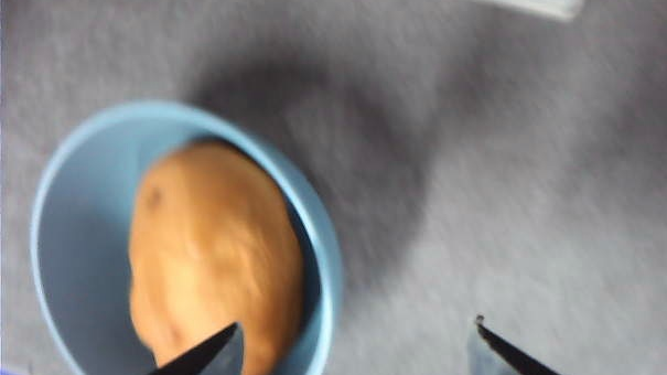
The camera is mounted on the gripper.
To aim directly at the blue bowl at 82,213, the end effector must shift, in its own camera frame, up.
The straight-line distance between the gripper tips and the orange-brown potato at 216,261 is 6.2 cm.
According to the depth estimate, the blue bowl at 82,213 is 19.9 cm from the camera.
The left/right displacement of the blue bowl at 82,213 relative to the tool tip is 11.1 cm to the left.
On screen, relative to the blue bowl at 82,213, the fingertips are lower.
